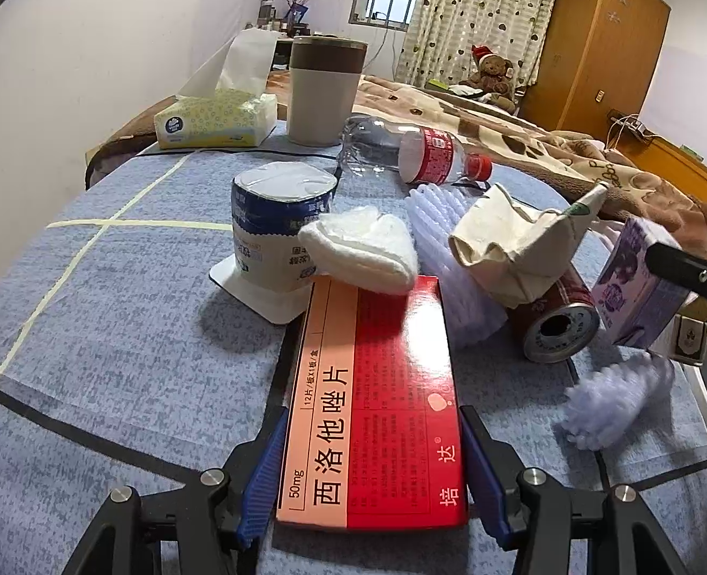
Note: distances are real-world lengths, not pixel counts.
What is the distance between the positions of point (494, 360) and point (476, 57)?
2.690 meters

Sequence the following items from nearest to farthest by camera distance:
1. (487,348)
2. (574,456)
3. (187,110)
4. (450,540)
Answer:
(450,540)
(574,456)
(487,348)
(187,110)

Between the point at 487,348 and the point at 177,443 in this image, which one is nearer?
the point at 177,443

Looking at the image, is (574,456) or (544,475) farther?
(574,456)

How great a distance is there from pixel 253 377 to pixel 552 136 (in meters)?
1.299

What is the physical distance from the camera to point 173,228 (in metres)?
0.202

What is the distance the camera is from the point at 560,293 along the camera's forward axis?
0.137m

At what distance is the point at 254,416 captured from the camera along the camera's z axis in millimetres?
118

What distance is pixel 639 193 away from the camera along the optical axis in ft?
2.380

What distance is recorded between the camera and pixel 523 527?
5.1 centimetres

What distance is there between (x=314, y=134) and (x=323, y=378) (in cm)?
31.7

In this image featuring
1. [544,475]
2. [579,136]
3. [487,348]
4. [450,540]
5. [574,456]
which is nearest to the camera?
[544,475]

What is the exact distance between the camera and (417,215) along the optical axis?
0.592 feet

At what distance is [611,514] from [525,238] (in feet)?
0.354

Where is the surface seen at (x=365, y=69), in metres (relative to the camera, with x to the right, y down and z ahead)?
(0.058, -1.729, 2.197)

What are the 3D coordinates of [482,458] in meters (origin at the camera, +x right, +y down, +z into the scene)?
(0.035, 0.046, 0.076)

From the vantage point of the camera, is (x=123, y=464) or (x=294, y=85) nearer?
(x=123, y=464)

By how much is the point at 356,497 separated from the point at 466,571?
0.178 feet

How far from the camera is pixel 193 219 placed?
0.211 m

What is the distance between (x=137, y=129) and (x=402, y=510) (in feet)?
2.358

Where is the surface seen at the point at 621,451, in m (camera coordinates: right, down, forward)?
(0.145, 0.084, 0.117)

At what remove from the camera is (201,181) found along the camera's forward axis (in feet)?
0.847

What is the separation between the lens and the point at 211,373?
12.9 centimetres
